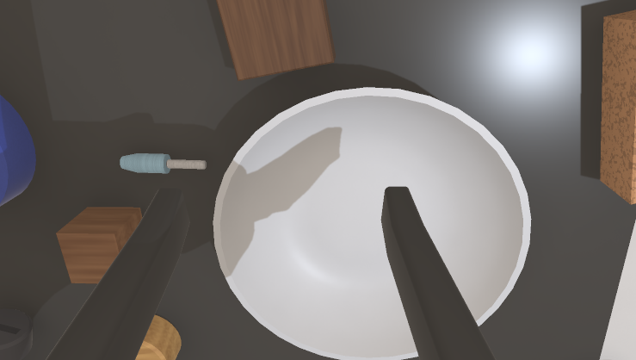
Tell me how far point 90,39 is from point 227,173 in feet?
0.275

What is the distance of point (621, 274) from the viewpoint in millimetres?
218

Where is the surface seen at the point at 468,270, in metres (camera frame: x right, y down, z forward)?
(0.070, 0.042, 0.205)

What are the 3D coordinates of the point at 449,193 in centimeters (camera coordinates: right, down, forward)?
(5.9, 0.6, 20.1)

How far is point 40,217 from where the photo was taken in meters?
0.229

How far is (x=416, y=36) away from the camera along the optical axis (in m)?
0.181

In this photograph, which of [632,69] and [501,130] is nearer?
[632,69]

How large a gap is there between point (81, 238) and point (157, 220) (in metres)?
0.090

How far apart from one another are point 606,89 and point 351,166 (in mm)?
108

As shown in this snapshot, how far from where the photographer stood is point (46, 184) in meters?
0.221

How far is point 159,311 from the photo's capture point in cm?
24.8

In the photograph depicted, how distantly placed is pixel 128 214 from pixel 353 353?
12.7 centimetres

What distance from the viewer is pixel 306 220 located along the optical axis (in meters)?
0.214

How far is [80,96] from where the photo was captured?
0.202 meters

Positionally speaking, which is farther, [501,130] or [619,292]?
[619,292]

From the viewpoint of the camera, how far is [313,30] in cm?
16.4

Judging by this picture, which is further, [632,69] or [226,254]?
[226,254]
